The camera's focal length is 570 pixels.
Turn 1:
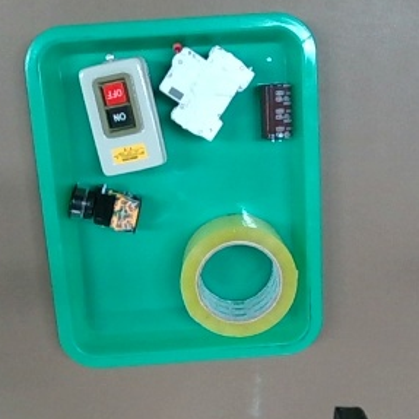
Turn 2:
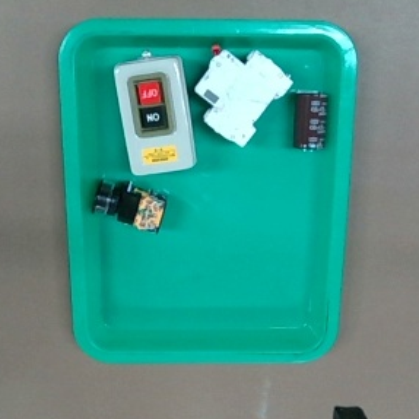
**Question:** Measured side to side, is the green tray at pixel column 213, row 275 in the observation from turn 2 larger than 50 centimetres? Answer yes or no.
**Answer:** No

